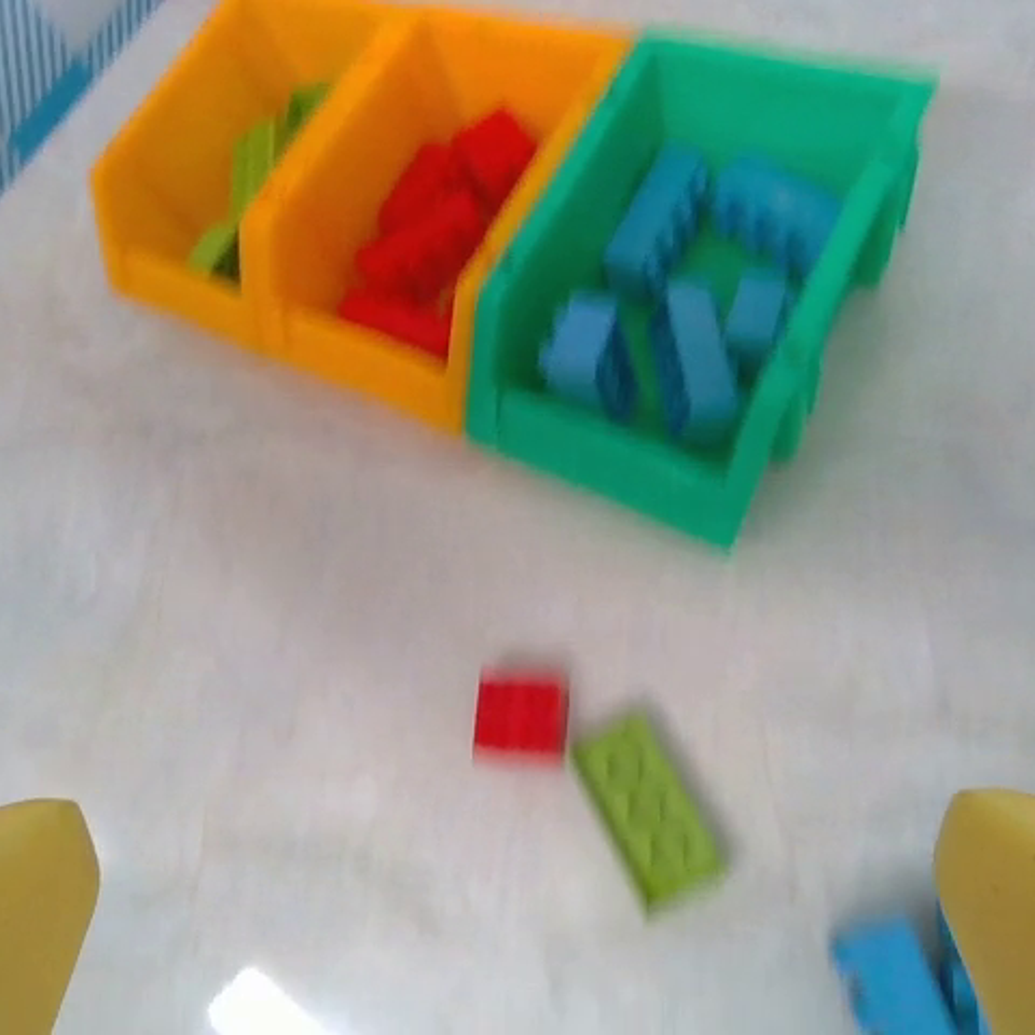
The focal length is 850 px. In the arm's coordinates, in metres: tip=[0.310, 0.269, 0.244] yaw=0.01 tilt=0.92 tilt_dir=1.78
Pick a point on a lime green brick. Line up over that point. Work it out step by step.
Lime green brick: at (669, 850)
Going straight down, the gripper lands at: (679, 887)
Error right in the image ≈ -0.003 m
Error up in the image ≈ 0.012 m
Image right, in the arm's axes = (cos(yaw), sin(yaw)) = (cos(0.01), sin(0.01)) = (1.000, 0.010)
Image up, in the arm's axes = (-sin(yaw), cos(yaw)) = (-0.010, 1.000)
Move = error right × image right + error up × image up = -0.003 × (1.000, 0.010) + 0.012 × (-0.010, 1.000) = (-0.003, 0.012) m
New position = tip + move = (0.310, 0.269) + (-0.003, 0.012) = (0.307, 0.281) m
Length of the move = √((-0.003)² + 0.012²) = 0.012 m
Lined up to begin with (within 0.02 m)? 0.012 < 0.02, so yes
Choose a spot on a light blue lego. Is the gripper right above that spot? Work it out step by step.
Light blue lego: at (654, 231)
Going straight down, the gripper lands at: (679, 887)
Error right in the image ≈ 0.017 m (measured parallel to the ground, though from here the point appears left of the landing spot)
Error up in the image ≈ 0.257 m
Image right, in the arm's axes = (cos(yaw), sin(yaw)) = (cos(0.01), sin(0.01)) = (1.000, 0.010)
Image up, in the arm's axes = (-sin(yaw), cos(yaw)) = (-0.010, 1.000)
Move = error right × image right + error up × image up = 0.017 × (1.000, 0.010) + 0.257 × (-0.010, 1.000) = (0.014, 0.257) m
New position = tip + move = (0.310, 0.269) + (0.014, 0.257) = (0.324, 0.526) m
Length of the move = √(0.014² + 0.257²) = 0.257 m
Lined up (within 0.02 m)? 0.257 ≥ 0.02, so no
